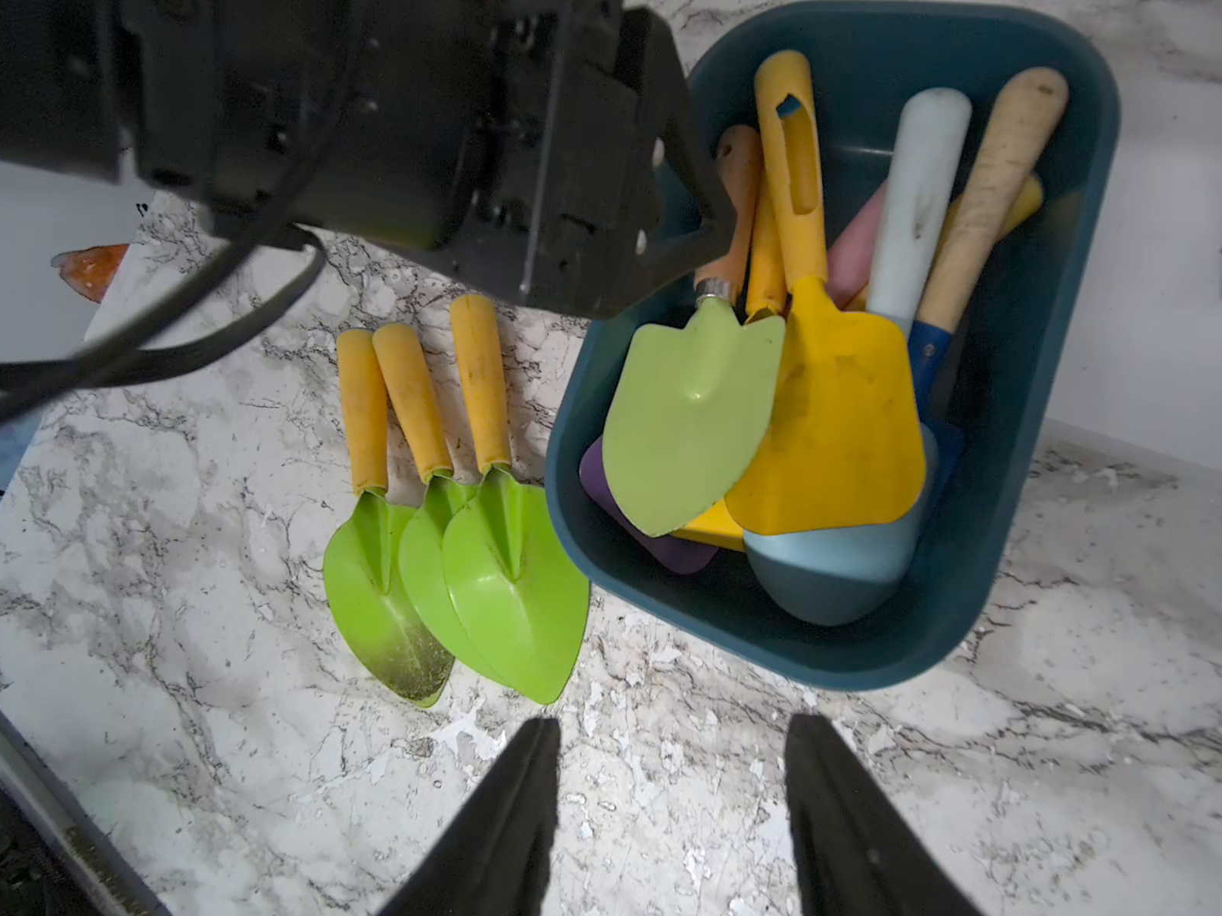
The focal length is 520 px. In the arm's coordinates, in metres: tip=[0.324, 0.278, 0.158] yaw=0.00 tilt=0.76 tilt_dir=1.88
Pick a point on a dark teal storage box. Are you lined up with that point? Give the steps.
Dark teal storage box: pixel (883, 49)
Going straight down, the gripper lands at: (750, 664)
Error right in the image: about 0.070 m
Error up in the image: about 0.237 m
Image right, in the arm's axes = (cos(yaw), sin(yaw)) = (cos(0.00), sin(0.00)) = (1.000, 0.000)
Image up, in the arm's axes = (-sin(yaw), cos(yaw)) = (0.000, 1.000)
Move = error right * image right + error up * image up = 0.070 * (1.000, 0.000) + 0.237 * (0.000, 1.000) = (0.070, 0.237) m
Goal = tip + move = (0.324, 0.278) + (0.070, 0.237) = (0.394, 0.515) m
Length of the move = sqrt(0.070^2 + 0.237^2) = 0.247 m
Lined up (within 0.02 m)? 0.247 >= 0.02, so no
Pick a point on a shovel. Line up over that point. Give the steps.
Shovel: pixel (519, 590)
Going straight down, the gripper lands at: (750, 664)
Error right in the image: about -0.107 m
Error up in the image: about 0.029 m
Image right, in the arm's axes = (cos(yaw), sin(yaw)) = (cos(0.00), sin(0.00)) = (1.000, 0.000)
Image up, in the arm's axes = (-sin(yaw), cos(yaw)) = (0.000, 1.000)
Move = error right * image right + error up * image up = -0.107 * (1.000, 0.000) + 0.029 * (0.000, 1.000) = (-0.107, 0.029) m
Goal = tip + move = (0.324, 0.278) + (-0.107, 0.029) = (0.217, 0.307) m
Length of the move = sqrt((-0.107)^2 + 0.029^2) = 0.111 m
Lined up before moving (within 0.02 m)? 0.111 >= 0.02, so no
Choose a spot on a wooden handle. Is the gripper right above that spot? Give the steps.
Wooden handle: pixel (1032, 97)
Going straight down, the gripper lands at: (750, 664)
Error right in the image: about 0.113 m
Error up in the image: about 0.189 m
Image right, in the arm's axes = (cos(yaw), sin(yaw)) = (cos(0.00), sin(0.00)) = (1.000, 0.000)
Image up, in the arm's axes = (-sin(yaw), cos(yaw)) = (0.000, 1.000)
Move = error right * image right + error up * image up = 0.113 * (1.000, 0.000) + 0.189 * (0.000, 1.000) = (0.113, 0.189) m
Goal = tip + move = (0.324, 0.278) + (0.113, 0.189) = (0.437, 0.467) m
Length of the move = sqrt(0.113^2 + 0.189^2) = 0.220 m
Lined up (within 0.02 m)? 0.220 >= 0.02, so no
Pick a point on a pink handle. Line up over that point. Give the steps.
Pink handle: pixel (852, 247)
Going straight down, the gripper lands at: (750, 664)
Error right in the image: about 0.053 m
Error up in the image: about 0.165 m
Image right, in the arm's axes = (cos(yaw), sin(yaw)) = (cos(0.00), sin(0.00)) = (1.000, 0.000)
Image up, in the arm's axes = (-sin(yaw), cos(yaw)) = (0.000, 1.000)
Move = error right * image right + error up * image up = 0.053 * (1.000, 0.000) + 0.165 * (0.000, 1.000) = (0.053, 0.165) m
Goal = tip + move = (0.324, 0.278) + (0.053, 0.165) = (0.377, 0.443) m
Length of the move = sqrt(0.053^2 + 0.165^2) = 0.173 m
Lined up before moving (within 0.02 m)? 0.173 >= 0.02, so no
